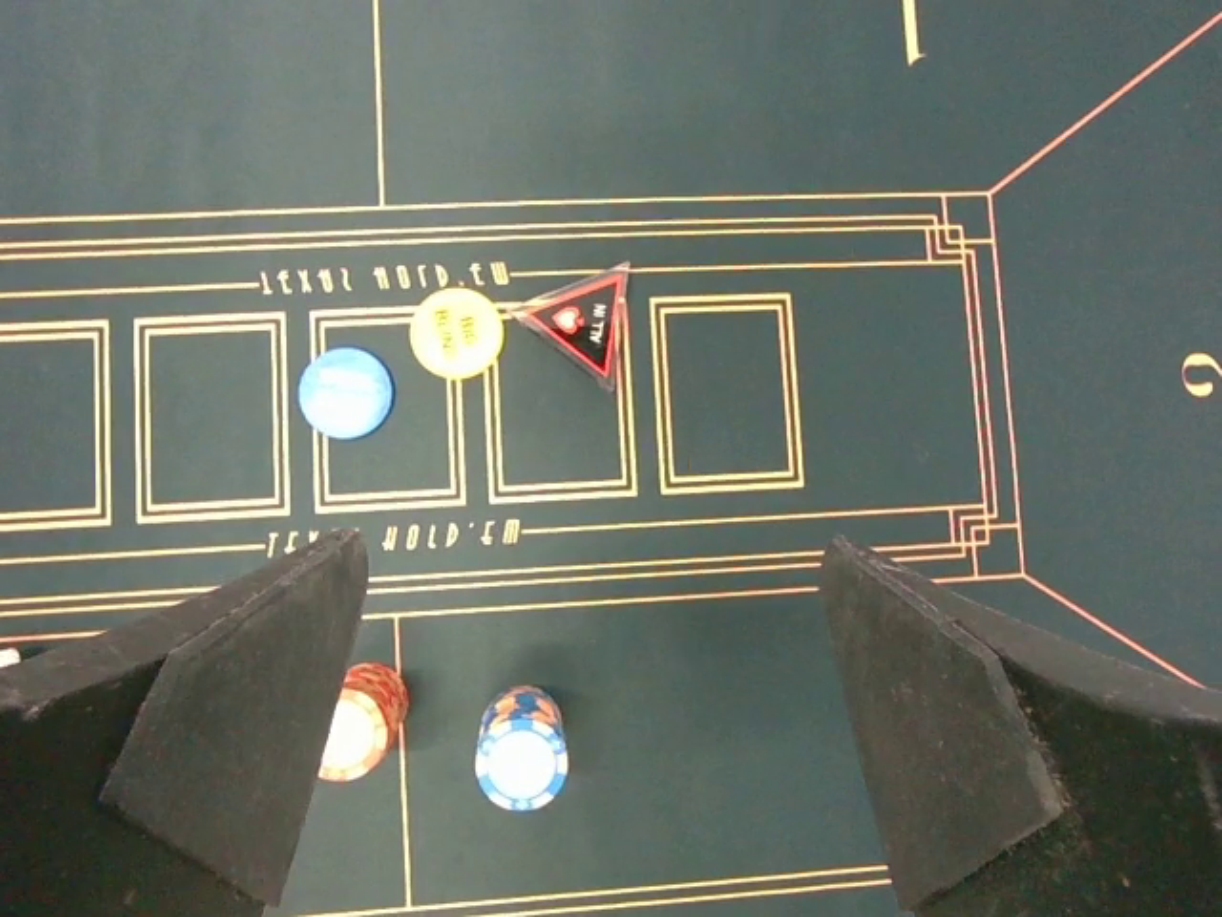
**If you subtract the horizontal image position of the round blue button disc at column 346, row 390 from that of the black-and-red all-in triangle, measured from the left edge, is the result positive?
A) no B) yes**
B) yes

**If I want to set a napkin beside the round blue button disc at column 346, row 390 on the side facing the black-and-red all-in triangle, which side of the round blue button disc at column 346, row 390 is that in the image, right or left?
A) left B) right**
B) right

